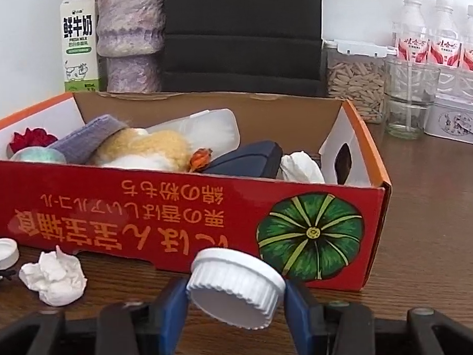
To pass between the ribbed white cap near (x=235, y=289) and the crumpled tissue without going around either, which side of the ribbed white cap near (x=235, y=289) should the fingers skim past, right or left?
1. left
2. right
1
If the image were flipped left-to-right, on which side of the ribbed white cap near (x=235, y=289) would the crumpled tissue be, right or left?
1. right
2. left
1
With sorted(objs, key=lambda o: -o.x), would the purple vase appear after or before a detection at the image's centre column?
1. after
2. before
1
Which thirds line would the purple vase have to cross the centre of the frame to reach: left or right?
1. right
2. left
1
